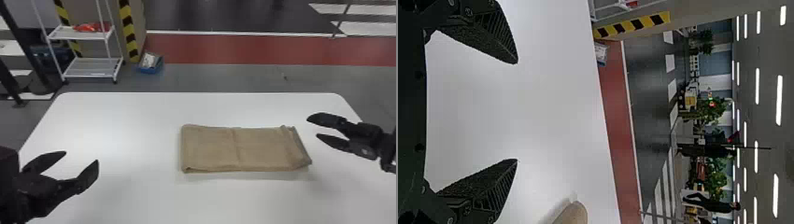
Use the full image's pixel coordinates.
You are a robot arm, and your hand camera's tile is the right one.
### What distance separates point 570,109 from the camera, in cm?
Depth: 45 cm.

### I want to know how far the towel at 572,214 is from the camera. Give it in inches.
Roughly 16 in from the viewpoint.

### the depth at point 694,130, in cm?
About 892 cm from the camera.

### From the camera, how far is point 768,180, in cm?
570 cm.

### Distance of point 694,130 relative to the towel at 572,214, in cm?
960 cm

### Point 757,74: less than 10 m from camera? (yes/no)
Yes

